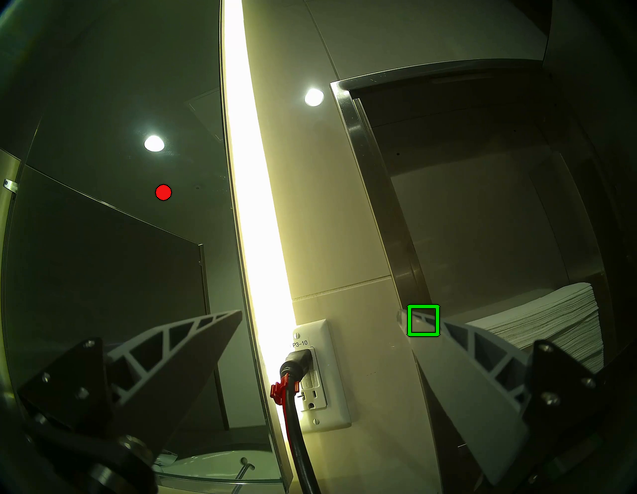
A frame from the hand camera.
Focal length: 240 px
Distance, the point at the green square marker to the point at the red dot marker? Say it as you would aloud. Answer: one hundred seventy-nine centimetres
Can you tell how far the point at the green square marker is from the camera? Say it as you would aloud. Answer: ten centimetres
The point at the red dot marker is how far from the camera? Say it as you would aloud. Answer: one hundred forty-eight centimetres
